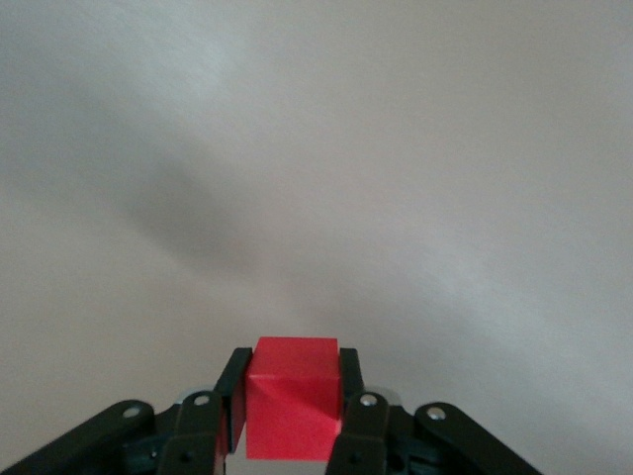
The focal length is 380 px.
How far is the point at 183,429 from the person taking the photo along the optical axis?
0.099 metres

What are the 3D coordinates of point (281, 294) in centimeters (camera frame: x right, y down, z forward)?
(-2.8, 3.9, 28.1)

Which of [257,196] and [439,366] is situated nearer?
[257,196]

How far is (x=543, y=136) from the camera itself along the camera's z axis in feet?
0.889

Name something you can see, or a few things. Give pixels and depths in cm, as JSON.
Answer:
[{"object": "red cube", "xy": [292, 411], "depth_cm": 14.0}]

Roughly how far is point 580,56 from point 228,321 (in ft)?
1.019

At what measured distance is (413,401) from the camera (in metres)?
0.298

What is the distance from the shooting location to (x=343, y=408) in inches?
4.90

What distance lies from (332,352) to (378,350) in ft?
0.474

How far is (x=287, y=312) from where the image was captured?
28.3 centimetres

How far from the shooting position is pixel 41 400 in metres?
0.286

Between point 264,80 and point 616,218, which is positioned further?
point 616,218

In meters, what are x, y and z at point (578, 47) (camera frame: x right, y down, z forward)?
(0.179, -0.135, 0.263)

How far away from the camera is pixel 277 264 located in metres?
0.278

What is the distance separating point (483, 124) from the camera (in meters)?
0.268

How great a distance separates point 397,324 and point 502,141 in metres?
0.152

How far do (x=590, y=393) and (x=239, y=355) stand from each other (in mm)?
304

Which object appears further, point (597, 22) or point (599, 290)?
point (599, 290)
